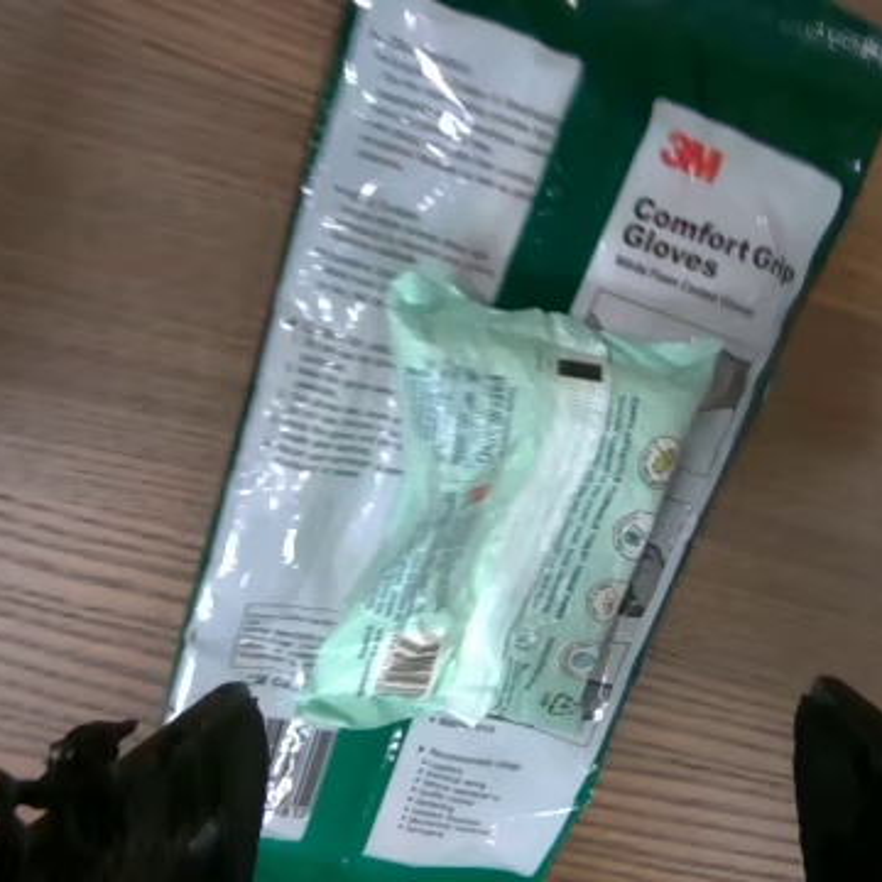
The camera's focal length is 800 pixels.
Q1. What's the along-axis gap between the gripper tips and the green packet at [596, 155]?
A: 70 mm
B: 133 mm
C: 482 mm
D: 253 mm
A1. B

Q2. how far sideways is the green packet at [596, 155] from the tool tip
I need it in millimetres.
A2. right: 15 mm

